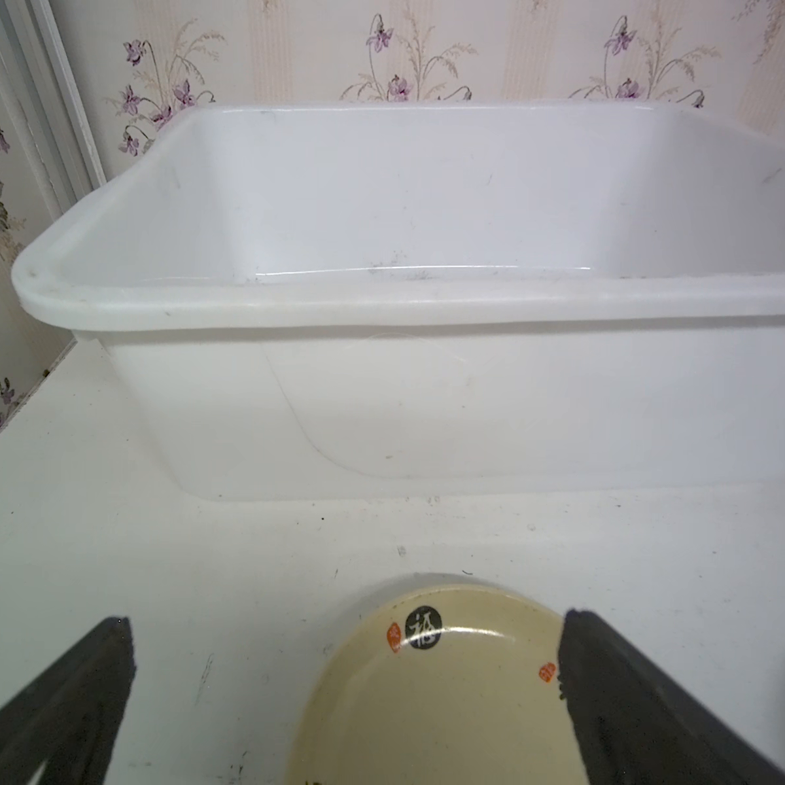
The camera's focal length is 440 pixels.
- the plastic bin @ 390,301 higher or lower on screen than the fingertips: Higher
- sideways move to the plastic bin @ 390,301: Right 0.013 meters
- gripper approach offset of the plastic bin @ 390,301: 0.080 meters
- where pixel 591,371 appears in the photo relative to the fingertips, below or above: Above
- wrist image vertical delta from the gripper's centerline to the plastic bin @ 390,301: Up 0.046 meters
